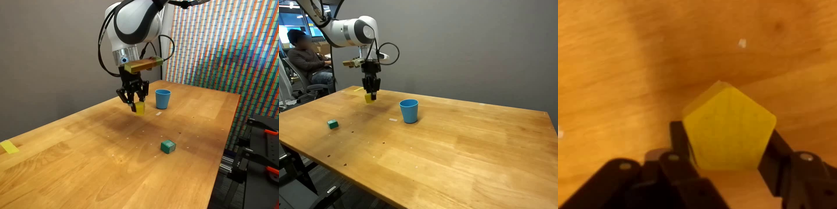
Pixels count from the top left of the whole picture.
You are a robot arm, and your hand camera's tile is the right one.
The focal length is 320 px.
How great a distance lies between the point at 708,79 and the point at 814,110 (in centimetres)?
7.6

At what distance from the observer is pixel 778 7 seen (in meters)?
0.222

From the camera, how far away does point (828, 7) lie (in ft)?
0.726

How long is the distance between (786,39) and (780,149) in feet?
0.351

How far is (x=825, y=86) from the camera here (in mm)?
226

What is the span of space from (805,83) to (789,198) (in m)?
0.117

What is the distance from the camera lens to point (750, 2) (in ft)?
0.728

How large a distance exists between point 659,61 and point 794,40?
0.305 feet

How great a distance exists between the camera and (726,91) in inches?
5.66

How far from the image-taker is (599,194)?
0.098 m

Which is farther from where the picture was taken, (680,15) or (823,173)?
(680,15)

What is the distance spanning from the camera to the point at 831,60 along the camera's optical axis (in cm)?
22.5

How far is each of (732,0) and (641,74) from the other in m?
0.081

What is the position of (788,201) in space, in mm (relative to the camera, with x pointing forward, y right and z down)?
(130, 36, 39)

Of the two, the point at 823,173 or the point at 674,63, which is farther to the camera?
the point at 674,63

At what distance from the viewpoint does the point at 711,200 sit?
0.093 metres

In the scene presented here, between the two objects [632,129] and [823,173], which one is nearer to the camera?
[823,173]

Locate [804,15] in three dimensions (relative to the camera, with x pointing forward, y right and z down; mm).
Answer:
(222, 71, -59)

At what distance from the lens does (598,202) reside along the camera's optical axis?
3.68 inches

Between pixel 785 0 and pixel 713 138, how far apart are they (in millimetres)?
125

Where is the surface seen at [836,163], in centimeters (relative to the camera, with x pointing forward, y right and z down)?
(23.1, 9.7, 4.2)
